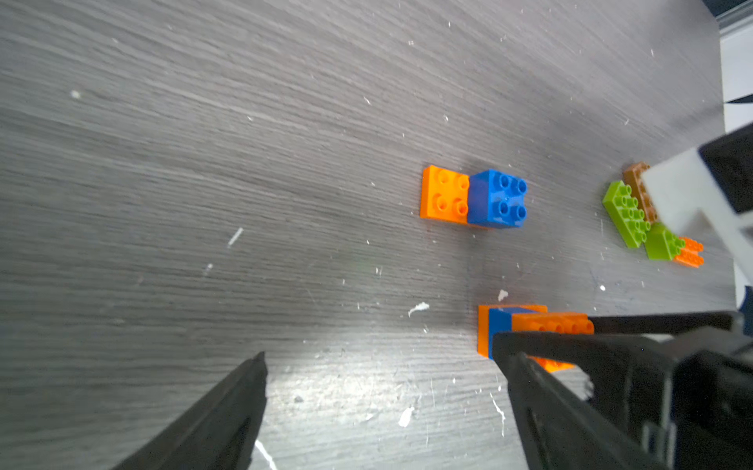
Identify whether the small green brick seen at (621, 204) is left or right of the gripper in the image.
right

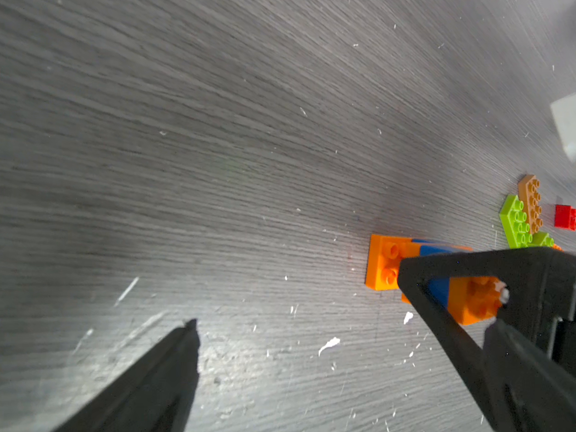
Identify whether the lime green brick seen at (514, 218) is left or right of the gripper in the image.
right

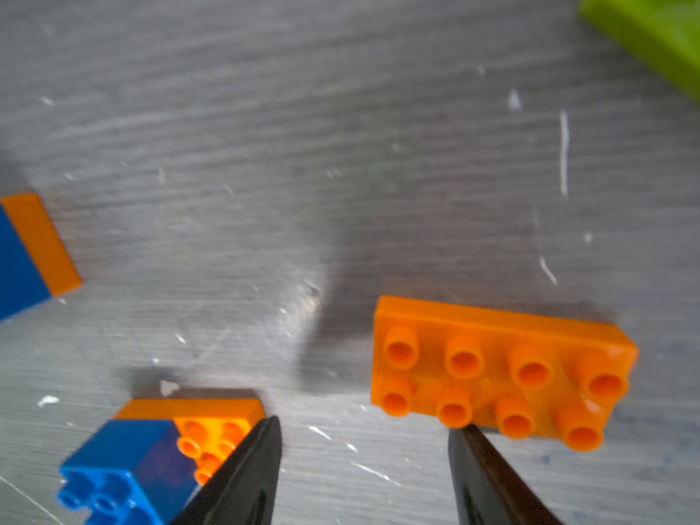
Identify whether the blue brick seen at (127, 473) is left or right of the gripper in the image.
left

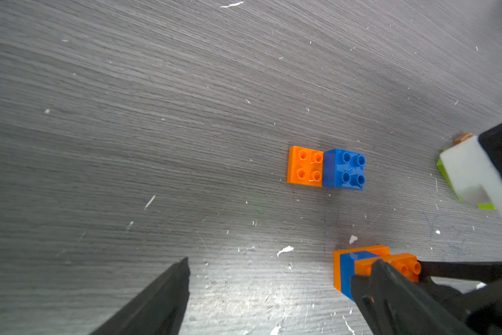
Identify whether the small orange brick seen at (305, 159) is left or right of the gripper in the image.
right

